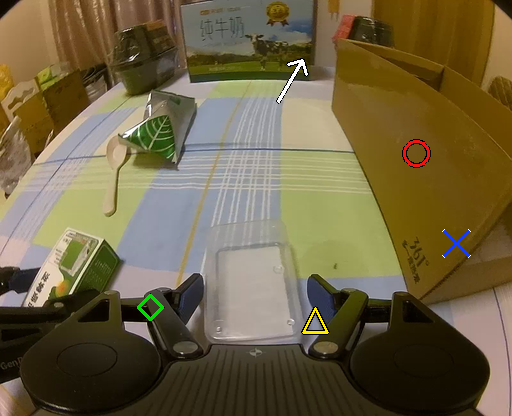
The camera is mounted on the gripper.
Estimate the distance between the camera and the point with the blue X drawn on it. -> About 10.1 cm
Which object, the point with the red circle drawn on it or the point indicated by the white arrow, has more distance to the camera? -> The point indicated by the white arrow
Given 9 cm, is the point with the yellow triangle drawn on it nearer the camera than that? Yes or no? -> No
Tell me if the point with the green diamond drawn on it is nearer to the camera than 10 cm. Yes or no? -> Yes
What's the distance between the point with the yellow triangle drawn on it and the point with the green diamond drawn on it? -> About 11.1 cm
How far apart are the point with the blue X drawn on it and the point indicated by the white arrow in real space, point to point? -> About 47.9 cm
